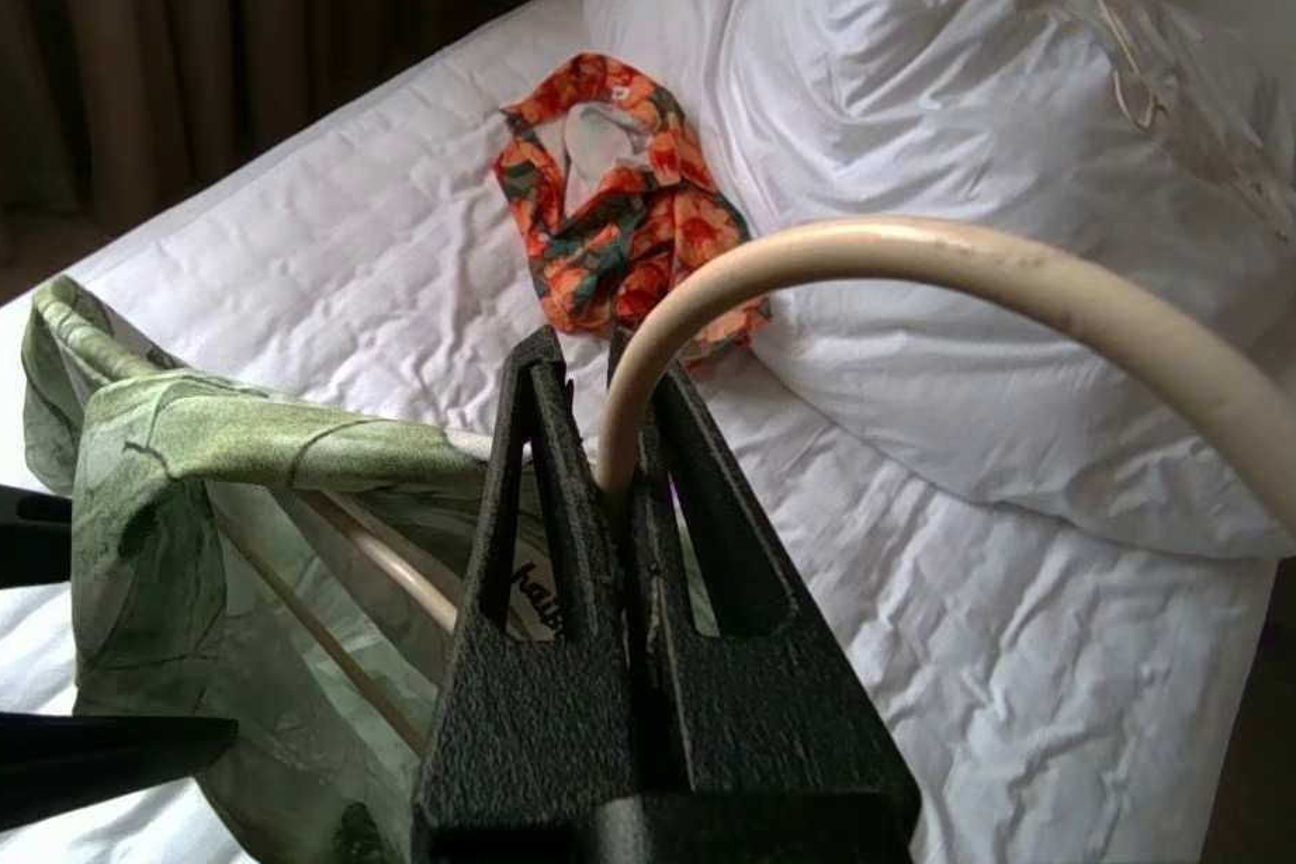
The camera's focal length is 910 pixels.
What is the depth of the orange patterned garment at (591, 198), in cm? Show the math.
Real span ≈ 22.1 cm
Edges: (523, 235), (697, 144)
Span in the image = √((697 - 523)² + (235 - 144)²) = 196 px
Distance from the camera = focal length × real span / span in the image = 910 × 22.1 / 196 = 102.6 cm
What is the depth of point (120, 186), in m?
1.748
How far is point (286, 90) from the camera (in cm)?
182.7
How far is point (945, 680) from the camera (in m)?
0.834
